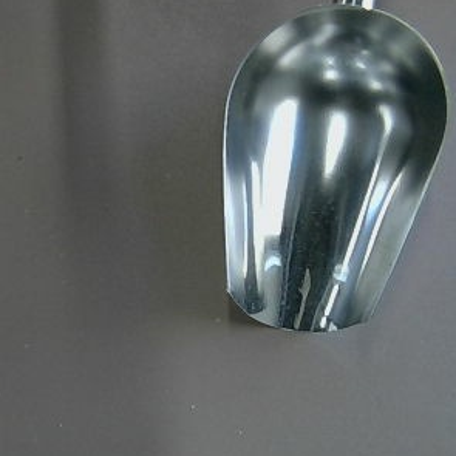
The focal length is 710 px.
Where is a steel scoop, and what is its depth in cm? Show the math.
Position in the image: (333, 167)
Edge pixels: (224, 125), (445, 125)
Span in pixels = 445 - 224 = 221 px
True span ≈ 9.6 cm
Distance from the camera = focal length · true span / span in pixels = 710 · 9.6 / 221 = 30.8 cm
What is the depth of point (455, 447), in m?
0.343
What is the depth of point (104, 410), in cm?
36.0
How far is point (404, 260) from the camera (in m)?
0.350
